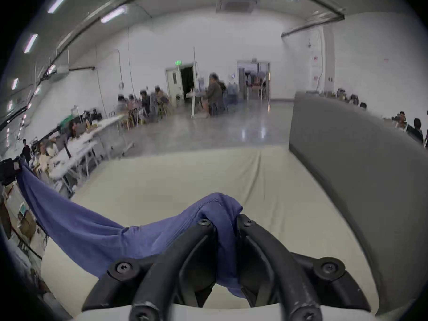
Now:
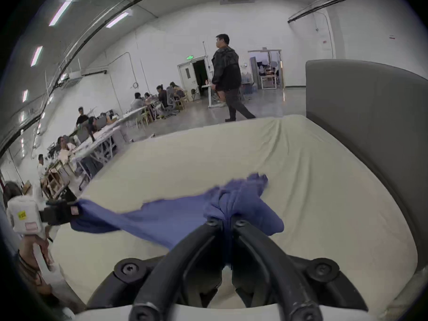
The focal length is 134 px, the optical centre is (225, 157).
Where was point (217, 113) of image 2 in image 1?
[199, 124]
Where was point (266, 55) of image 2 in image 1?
[256, 66]
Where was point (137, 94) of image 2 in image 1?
[120, 97]
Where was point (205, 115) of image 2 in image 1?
[187, 124]
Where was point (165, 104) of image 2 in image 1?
[147, 110]
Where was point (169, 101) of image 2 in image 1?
[152, 107]
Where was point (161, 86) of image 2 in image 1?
[145, 91]
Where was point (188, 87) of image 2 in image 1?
[173, 93]
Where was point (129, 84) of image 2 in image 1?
[115, 84]
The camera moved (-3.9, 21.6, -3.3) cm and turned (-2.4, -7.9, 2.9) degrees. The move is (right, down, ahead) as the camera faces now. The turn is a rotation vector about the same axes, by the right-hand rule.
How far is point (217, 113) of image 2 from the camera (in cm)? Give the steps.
Same point in image 1: (199, 124)
Lens distortion: small
With the camera's turn undone = (199, 124) rotated by (2.4, 7.9, -2.9) degrees = (216, 120)
Shift in y = 120 - 113 = 7 px, too small to triangulate
Estimated depth: about 344.8 cm
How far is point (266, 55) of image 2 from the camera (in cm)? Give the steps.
Same point in image 1: (256, 66)
Lens distortion: too large to triangulate
Estimated depth: about 522.9 cm
